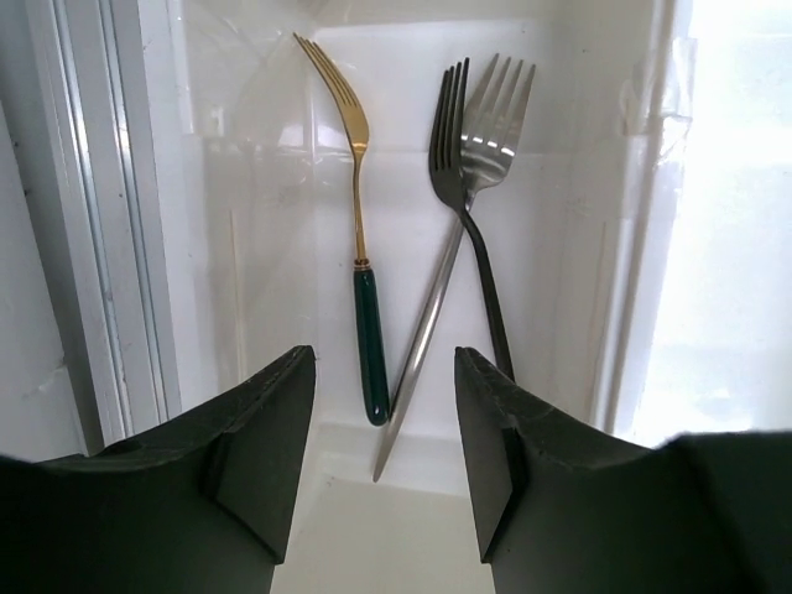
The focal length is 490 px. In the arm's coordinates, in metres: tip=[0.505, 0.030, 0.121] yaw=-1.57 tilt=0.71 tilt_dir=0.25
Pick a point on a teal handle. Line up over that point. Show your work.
Teal handle: pixel (366, 303)
Spot straight below the gripper: (427, 298)
Error right in the image: about -0.029 m
Error up in the image: about -0.002 m
Image right, in the arm's axes = (cos(yaw), sin(yaw)) = (cos(-1.57), sin(-1.57)) = (0.001, -1.000)
Image up, in the arm's axes = (-sin(yaw), cos(yaw)) = (1.000, 0.001)
Move = error right * image right + error up * image up = -0.029 * (0.001, -1.000) + (-0.002) * (1.000, 0.001) = (-0.002, 0.029) m
New position = tip + move = (0.505, 0.030) + (-0.002, 0.029) = (0.503, 0.059) m
Length of the move = sqrt((-0.002)^2 + 0.029^2) = 0.029 m
Lined up already (within 0.02 m)? 0.029 >= 0.02, so no
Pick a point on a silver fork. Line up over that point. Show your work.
Silver fork: pixel (496, 110)
Spot straight below the gripper: (427, 298)
Error right in the image: about 0.030 m
Error up in the image: about 0.086 m
Image right, in the arm's axes = (cos(yaw), sin(yaw)) = (cos(-1.57), sin(-1.57)) = (0.001, -1.000)
Image up, in the arm's axes = (-sin(yaw), cos(yaw)) = (1.000, 0.001)
Move = error right * image right + error up * image up = 0.030 * (0.001, -1.000) + 0.086 * (1.000, 0.001) = (0.086, -0.030) m
New position = tip + move = (0.505, 0.030) + (0.086, -0.030) = (0.591, 0.000) m
Length of the move = sqrt(0.086^2 + (-0.030)^2) = 0.091 m
Lined up already (within 0.02 m)? 0.091 >= 0.02, so no
